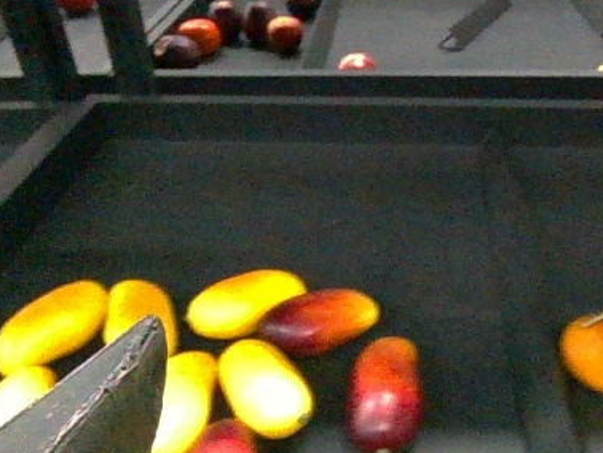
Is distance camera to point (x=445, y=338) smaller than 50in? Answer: yes
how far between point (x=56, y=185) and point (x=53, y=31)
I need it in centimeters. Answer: ~27cm
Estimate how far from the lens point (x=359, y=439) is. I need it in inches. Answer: That's 20in.
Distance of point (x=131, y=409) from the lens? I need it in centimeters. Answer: Close to 9cm.
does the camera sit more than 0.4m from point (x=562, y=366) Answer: yes
